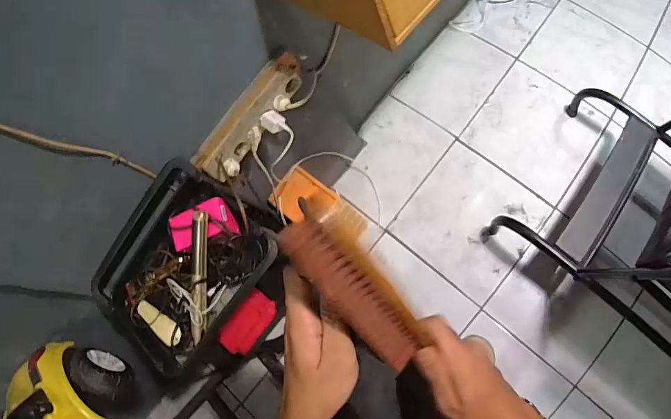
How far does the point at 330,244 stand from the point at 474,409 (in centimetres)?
18.8

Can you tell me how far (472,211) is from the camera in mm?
1294

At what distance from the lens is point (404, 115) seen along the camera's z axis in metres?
1.453

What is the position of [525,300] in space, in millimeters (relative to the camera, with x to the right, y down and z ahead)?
(573, 271, 1169)

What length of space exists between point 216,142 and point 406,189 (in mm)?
690

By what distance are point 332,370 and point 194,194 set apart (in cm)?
69.2

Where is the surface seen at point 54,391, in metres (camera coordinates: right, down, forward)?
(-0.576, 0.365, 0.671)

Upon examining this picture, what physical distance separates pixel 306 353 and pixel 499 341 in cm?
105.0

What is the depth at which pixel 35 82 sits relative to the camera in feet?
2.396

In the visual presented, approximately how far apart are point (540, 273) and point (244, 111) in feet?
3.126

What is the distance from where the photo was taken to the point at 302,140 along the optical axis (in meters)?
1.175

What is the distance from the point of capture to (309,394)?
0.924 ft

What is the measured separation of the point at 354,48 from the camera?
1317mm

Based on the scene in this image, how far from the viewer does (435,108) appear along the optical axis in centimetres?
142.4

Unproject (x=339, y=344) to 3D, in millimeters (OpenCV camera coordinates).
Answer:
(3, 93, 283)

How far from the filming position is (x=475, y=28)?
1.443m

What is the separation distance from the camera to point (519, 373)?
1.116 m
